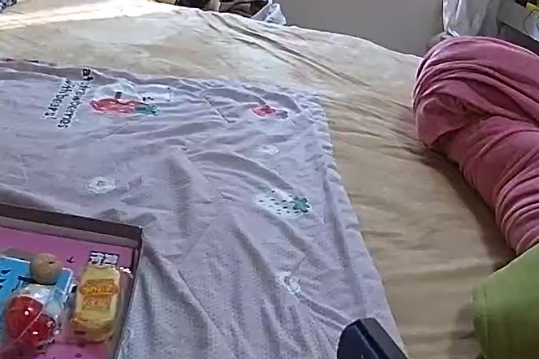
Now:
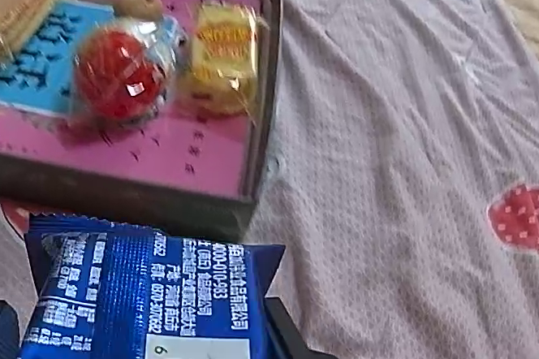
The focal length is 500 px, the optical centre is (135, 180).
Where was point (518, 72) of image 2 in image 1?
[341, 273]
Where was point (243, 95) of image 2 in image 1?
[105, 332]
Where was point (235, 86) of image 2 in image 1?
[99, 328]
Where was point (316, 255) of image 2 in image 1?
out of view
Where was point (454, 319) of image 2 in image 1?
out of view
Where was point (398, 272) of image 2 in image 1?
out of view
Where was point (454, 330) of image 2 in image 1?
out of view
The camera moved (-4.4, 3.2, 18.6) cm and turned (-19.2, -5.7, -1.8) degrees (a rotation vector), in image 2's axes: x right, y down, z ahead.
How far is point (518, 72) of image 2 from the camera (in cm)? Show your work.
Same point in image 1: (341, 273)
Lens distortion: too large to triangulate
Depth ≈ 33.2 cm
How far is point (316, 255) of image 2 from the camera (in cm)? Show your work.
Same point in image 1: out of view, so can't triangulate
Depth ≈ 22.6 cm
